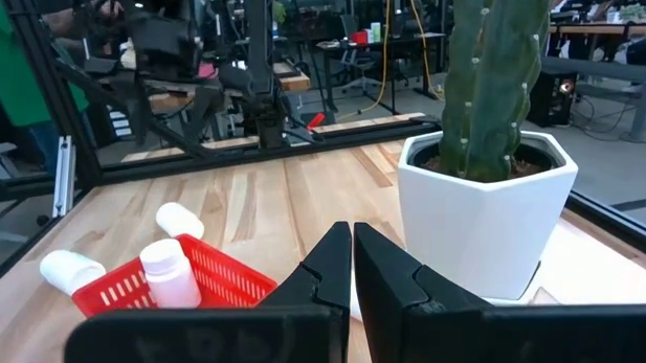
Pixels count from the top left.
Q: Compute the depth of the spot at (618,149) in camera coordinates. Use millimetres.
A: 2583 millimetres.
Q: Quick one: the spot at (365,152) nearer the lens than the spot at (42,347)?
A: No.
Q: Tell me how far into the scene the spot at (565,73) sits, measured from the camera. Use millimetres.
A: 3015 millimetres.
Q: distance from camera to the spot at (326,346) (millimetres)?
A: 36 millimetres.
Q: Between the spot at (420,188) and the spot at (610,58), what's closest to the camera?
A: The spot at (420,188).
